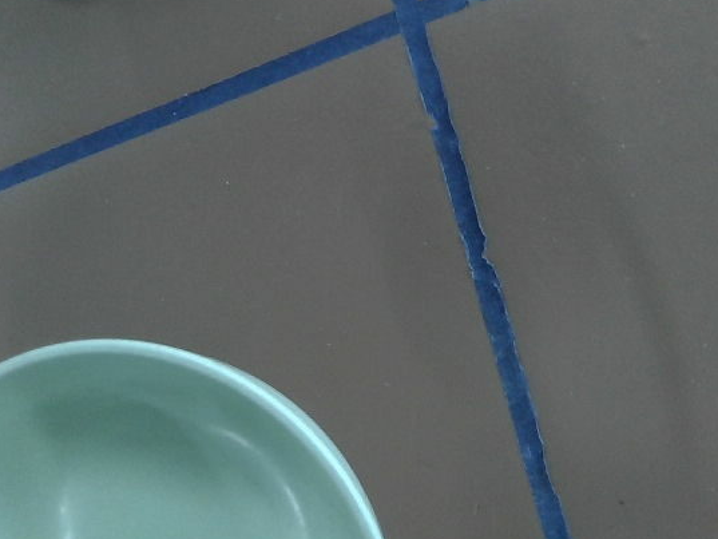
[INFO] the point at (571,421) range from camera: 25.1 cm
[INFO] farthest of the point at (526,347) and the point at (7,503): the point at (526,347)
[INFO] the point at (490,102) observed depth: 25.3 cm
